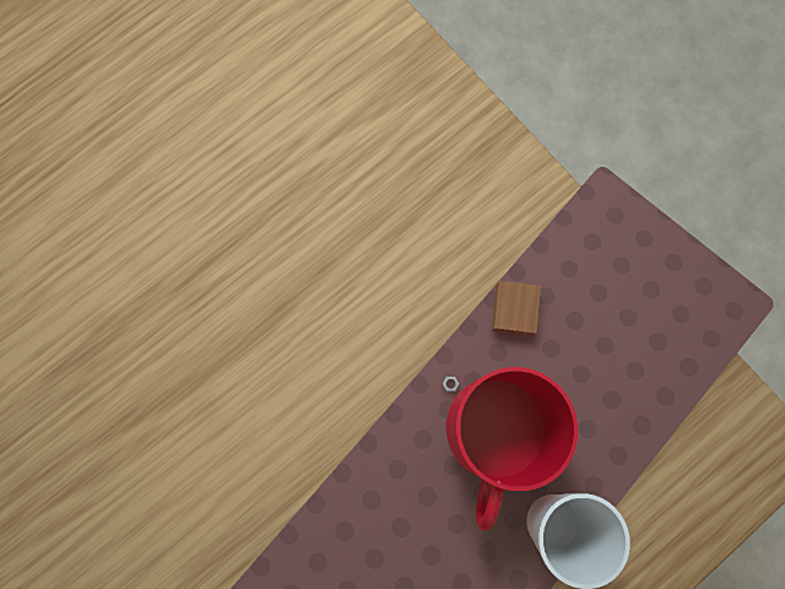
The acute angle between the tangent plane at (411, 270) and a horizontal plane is 0 deg.
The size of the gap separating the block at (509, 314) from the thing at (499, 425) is 4 cm.
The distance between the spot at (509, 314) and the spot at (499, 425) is 10 cm.
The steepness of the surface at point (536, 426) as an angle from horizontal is 1 deg.
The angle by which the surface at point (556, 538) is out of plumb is 90 deg.
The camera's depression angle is 79 deg.
